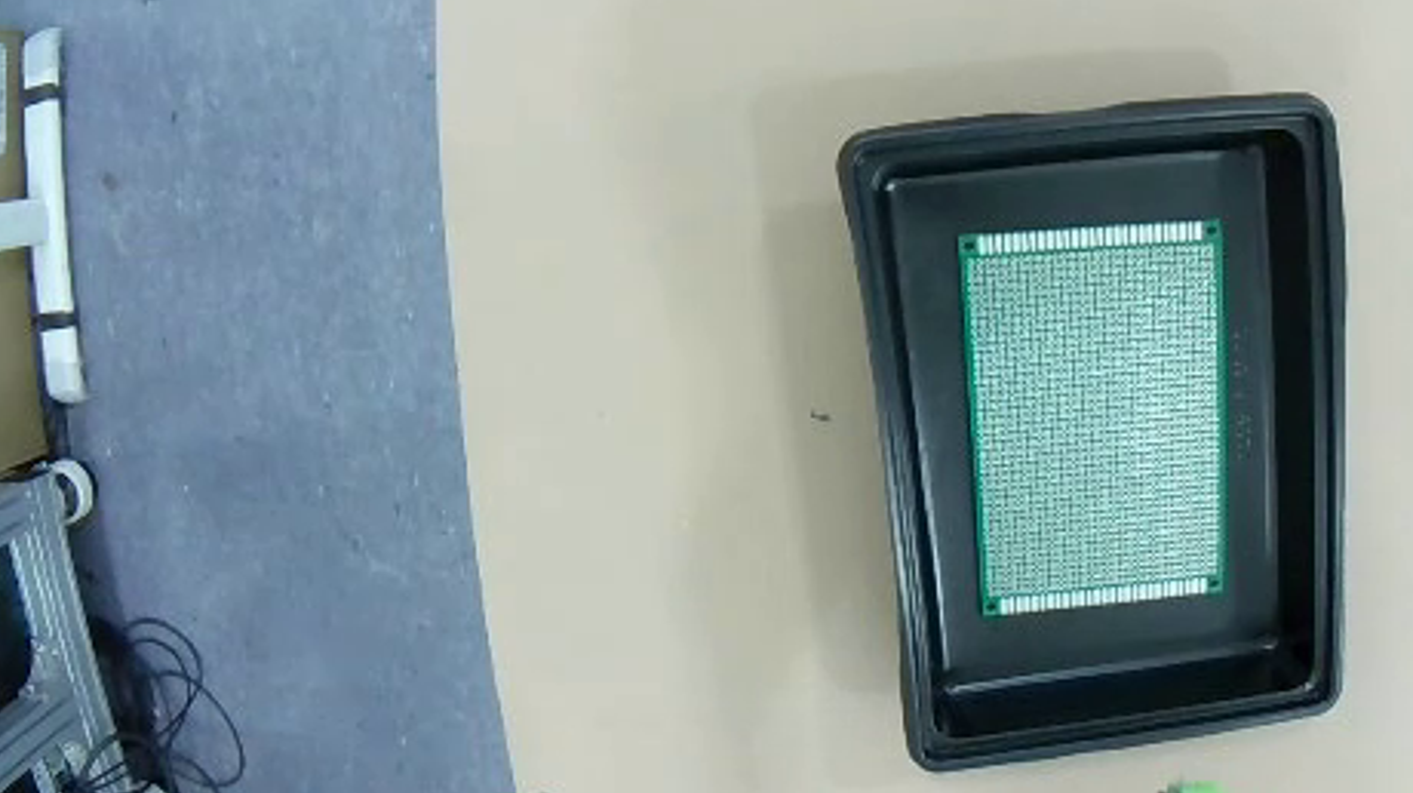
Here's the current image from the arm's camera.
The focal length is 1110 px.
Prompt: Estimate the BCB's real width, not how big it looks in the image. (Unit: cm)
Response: ~7.9cm.

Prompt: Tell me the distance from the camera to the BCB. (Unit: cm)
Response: ~33.0cm.

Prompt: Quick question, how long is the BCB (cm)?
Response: ~11.8cm.

